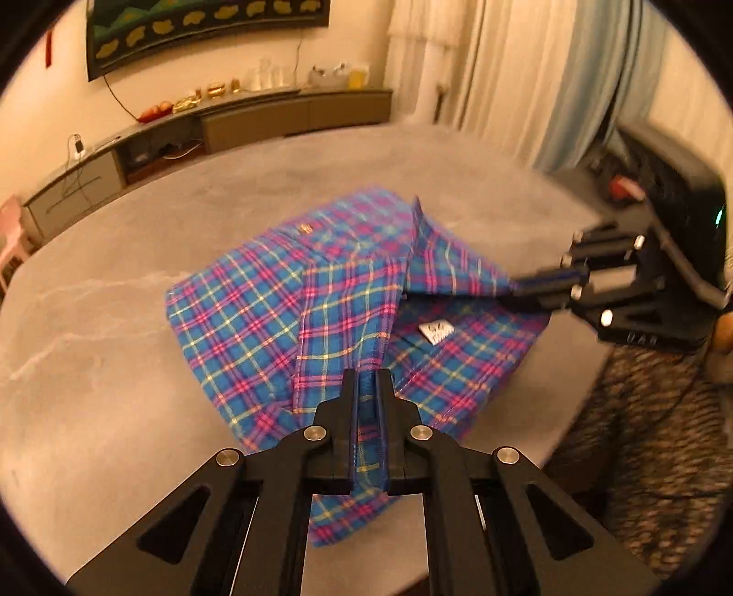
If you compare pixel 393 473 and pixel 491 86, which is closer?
pixel 393 473

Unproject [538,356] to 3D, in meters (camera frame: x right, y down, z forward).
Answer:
(0.182, 0.055, 0.250)

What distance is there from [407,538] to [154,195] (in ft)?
1.99

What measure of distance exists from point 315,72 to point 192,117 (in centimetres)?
86.7

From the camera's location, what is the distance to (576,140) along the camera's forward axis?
1167 millimetres

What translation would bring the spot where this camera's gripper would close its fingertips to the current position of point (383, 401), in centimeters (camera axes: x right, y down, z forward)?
(0.8, 0.1, -3.1)

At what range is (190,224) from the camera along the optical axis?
13.35 inches

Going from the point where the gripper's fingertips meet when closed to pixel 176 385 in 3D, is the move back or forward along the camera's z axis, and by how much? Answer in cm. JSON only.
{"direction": "forward", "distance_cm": 6.9}

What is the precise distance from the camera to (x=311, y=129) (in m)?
1.46

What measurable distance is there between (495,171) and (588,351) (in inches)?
18.25

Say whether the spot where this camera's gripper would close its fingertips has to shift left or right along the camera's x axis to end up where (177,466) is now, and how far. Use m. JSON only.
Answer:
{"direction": "left", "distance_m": 0.143}

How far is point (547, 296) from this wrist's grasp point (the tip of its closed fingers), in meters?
0.15

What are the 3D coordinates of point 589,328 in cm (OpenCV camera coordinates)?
(29.3, 3.3, 27.8)

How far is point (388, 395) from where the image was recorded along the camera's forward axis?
0.340ft

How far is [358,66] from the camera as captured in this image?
59.04 inches

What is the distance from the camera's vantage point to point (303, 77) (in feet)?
4.69

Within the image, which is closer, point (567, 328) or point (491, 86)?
point (567, 328)

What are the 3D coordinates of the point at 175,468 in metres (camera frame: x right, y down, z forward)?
(-0.146, 0.128, 0.155)

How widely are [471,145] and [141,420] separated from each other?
2.853ft

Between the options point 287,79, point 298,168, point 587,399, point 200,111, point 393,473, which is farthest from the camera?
point 287,79

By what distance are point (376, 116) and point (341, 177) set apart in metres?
1.62

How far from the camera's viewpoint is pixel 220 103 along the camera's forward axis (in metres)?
1.06

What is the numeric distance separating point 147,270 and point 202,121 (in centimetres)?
129.4

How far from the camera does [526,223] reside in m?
0.41

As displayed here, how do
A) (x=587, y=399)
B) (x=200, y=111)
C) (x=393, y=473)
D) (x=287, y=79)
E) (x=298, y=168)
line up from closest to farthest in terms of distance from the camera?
(x=393, y=473), (x=587, y=399), (x=298, y=168), (x=200, y=111), (x=287, y=79)

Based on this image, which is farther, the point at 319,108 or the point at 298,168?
the point at 319,108

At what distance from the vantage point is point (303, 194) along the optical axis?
1.300ft
